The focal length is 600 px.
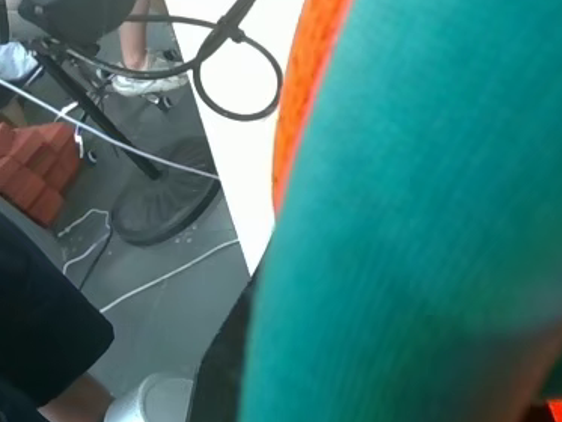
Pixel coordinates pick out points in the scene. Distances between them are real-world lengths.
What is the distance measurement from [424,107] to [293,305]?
2.1 centimetres

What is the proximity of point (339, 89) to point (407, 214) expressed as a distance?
0.040 ft

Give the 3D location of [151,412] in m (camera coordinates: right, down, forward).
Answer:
(-0.084, 0.130, 0.390)

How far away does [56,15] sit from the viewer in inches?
13.28

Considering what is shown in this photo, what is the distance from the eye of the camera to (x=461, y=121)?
0.05 metres

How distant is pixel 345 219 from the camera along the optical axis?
51 millimetres

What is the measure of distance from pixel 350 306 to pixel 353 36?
2.3 centimetres

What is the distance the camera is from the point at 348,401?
0.176 ft

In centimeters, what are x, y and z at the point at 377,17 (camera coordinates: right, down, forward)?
(0.8, -1.6, 4.8)

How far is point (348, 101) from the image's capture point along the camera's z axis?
50 millimetres

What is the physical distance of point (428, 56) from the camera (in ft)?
0.15

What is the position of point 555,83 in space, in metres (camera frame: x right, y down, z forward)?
(0.021, -0.010, 0.045)

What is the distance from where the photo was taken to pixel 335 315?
5.3cm

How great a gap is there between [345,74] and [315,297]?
0.065 ft

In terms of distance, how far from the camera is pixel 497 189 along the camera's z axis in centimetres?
4.7

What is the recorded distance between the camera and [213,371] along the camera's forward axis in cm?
6.9
